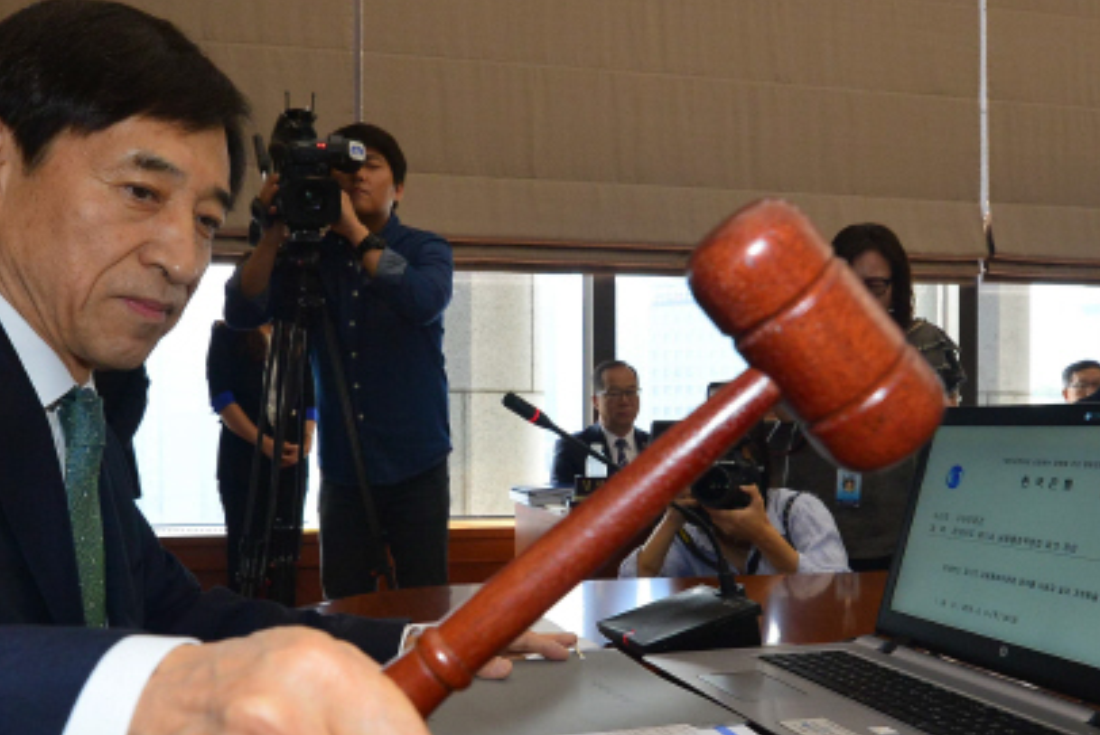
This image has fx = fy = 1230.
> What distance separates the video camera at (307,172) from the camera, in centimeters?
about 211.8 cm
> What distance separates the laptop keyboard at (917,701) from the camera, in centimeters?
about 107.2 cm
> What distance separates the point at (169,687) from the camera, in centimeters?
about 53.6 cm
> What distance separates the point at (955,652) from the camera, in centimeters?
about 116.7 cm
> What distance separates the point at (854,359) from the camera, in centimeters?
about 56.5 cm
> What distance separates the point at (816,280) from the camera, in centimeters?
about 56.3 cm
